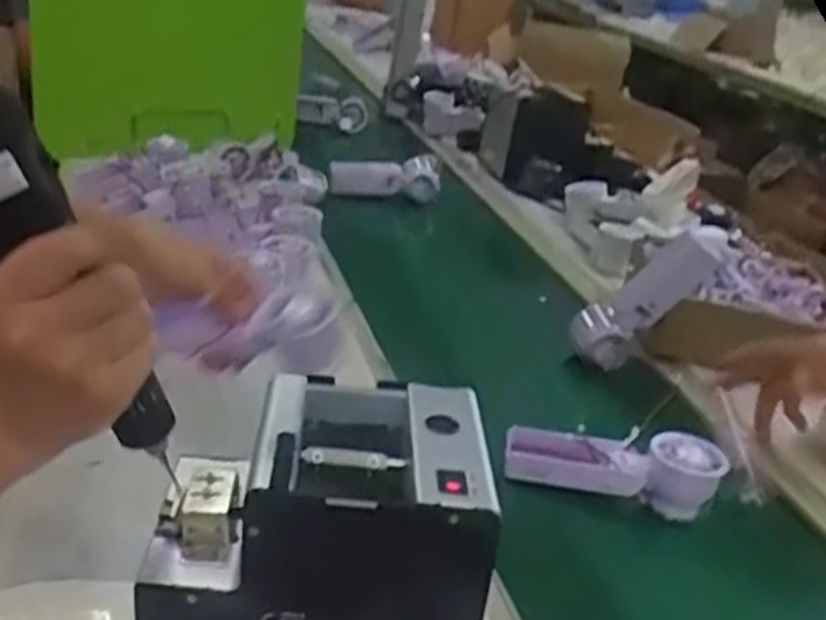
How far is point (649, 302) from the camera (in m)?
0.91
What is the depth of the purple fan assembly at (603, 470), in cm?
74.4
